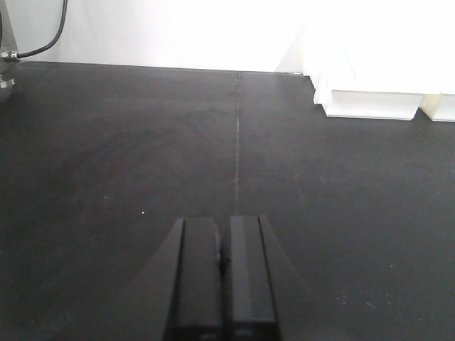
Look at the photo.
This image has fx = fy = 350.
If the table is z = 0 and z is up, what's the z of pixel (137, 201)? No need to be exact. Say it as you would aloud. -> Zero centimetres.
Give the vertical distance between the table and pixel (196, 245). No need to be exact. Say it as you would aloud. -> Sixteen centimetres.
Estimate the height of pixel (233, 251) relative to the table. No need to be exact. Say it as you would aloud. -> Seventeen centimetres.
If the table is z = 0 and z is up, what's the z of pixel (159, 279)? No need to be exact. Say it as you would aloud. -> Seventeen centimetres.
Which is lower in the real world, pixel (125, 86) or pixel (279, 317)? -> Pixel (125, 86).
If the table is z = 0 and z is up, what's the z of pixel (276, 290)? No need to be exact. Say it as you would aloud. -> Seventeen centimetres.
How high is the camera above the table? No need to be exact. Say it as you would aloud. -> Twenty-four centimetres.
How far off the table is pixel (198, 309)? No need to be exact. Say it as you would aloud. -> Seventeen centimetres.
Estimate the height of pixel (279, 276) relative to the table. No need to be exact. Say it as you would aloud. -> Seventeen centimetres.
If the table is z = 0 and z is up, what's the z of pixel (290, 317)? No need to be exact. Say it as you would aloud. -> Seventeen centimetres.
